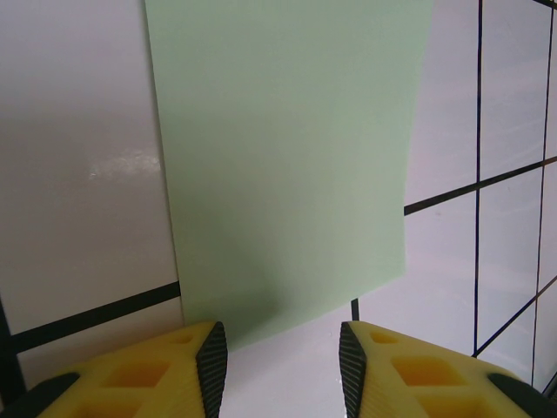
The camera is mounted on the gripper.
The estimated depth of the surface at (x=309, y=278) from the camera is 11.4 cm.
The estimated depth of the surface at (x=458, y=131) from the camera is 16.2 cm.
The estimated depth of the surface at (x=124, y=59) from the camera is 7.4 cm.
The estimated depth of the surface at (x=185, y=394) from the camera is 6.2 cm.
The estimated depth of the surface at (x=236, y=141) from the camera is 9.3 cm.
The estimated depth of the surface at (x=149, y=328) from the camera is 8.4 cm.
